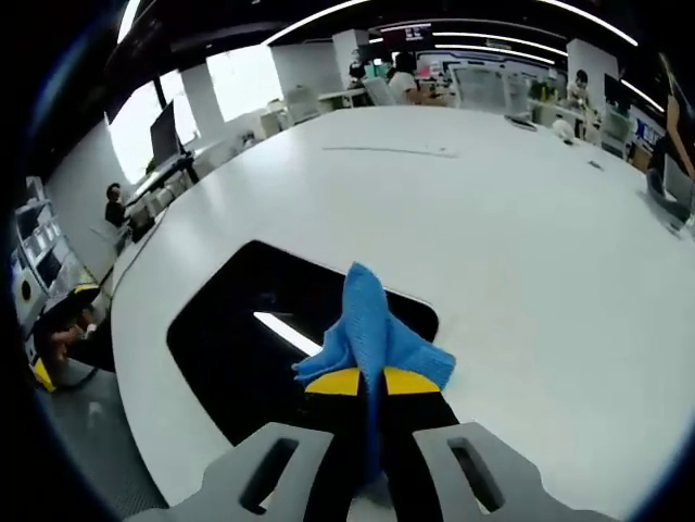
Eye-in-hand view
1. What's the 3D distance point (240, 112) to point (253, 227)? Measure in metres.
Approximately 5.316 metres.
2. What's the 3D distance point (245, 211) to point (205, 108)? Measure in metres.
Approximately 5.194 metres.
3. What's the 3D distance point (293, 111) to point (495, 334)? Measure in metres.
Approximately 3.781 metres.
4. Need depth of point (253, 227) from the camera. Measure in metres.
0.276 metres from the camera.
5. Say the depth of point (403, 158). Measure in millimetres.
Around 356 millimetres.
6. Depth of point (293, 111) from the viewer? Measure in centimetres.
Looks like 281.9 centimetres.
